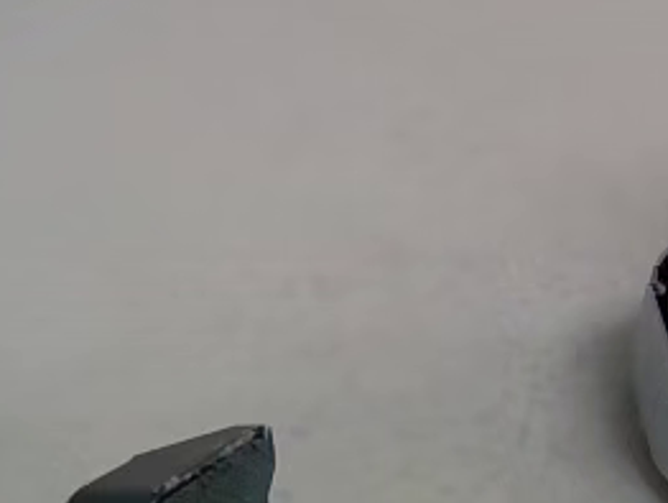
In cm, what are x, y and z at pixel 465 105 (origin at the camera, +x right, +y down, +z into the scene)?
(4.4, -4.8, 33.7)

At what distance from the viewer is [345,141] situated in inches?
12.47

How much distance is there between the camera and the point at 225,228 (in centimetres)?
27.6

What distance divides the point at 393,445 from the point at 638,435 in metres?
0.05

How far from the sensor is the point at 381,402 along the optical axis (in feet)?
0.71

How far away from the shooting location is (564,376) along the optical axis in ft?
0.73

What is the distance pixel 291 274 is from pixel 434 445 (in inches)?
2.74

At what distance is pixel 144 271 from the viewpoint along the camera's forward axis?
0.26 m

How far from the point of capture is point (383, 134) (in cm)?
32.0

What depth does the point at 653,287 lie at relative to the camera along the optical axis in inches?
7.57

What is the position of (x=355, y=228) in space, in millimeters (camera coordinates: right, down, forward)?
(7, -6, 275)

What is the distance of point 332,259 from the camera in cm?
26.3

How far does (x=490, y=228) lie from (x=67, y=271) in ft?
0.36

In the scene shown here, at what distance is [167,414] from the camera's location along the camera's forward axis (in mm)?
217

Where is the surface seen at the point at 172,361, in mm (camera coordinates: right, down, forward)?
(-35, 25, 231)

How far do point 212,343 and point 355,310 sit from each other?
35mm
